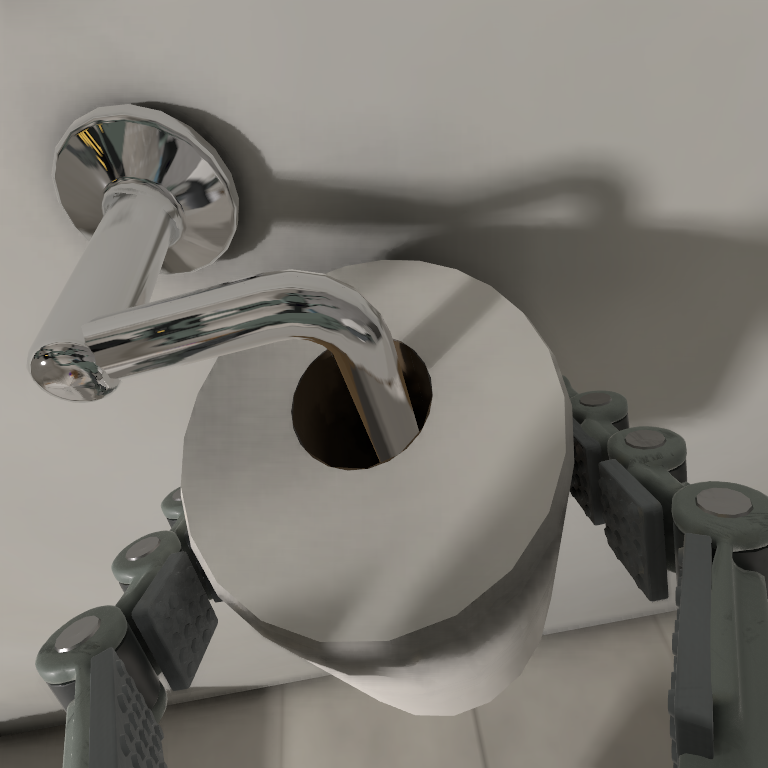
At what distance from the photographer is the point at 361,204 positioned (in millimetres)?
151

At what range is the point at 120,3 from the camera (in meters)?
0.108

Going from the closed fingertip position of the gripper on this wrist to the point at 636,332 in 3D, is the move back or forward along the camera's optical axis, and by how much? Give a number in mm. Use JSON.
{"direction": "forward", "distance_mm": 62}

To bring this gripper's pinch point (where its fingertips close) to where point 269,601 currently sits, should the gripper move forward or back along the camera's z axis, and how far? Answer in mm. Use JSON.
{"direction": "back", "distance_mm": 64}

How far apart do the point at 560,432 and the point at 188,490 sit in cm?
7.9

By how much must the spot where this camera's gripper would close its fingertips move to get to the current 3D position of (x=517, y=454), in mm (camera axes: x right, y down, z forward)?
(23, -9, -57)

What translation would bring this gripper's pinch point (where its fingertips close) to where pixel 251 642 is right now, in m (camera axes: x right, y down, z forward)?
(-0.140, 0.244, 0.338)

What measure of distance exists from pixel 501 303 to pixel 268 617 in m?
0.087

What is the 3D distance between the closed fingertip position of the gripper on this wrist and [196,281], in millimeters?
92

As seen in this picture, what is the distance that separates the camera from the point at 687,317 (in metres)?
0.207

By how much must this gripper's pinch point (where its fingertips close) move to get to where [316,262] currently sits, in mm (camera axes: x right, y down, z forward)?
(-26, -66, 16)

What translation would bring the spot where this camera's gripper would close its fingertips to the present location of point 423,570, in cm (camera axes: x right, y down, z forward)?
(0.4, 0.9, -6.7)

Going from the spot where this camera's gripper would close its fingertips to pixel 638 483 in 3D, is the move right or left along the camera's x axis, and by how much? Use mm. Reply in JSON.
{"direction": "right", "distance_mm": 46}

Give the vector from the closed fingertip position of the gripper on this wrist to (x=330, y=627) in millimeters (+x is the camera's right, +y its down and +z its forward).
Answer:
(-12, 18, -69)

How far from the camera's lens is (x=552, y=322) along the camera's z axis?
0.199 metres

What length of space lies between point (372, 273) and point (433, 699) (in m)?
0.114

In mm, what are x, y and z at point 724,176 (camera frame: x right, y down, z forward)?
(115, -70, 158)

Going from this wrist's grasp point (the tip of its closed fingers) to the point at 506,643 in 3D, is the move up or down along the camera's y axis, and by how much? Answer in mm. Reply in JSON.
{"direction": "down", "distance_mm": 34}

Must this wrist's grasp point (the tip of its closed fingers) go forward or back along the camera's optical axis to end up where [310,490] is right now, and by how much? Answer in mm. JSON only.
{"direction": "back", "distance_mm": 52}

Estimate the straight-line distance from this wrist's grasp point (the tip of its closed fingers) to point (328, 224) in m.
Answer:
0.079
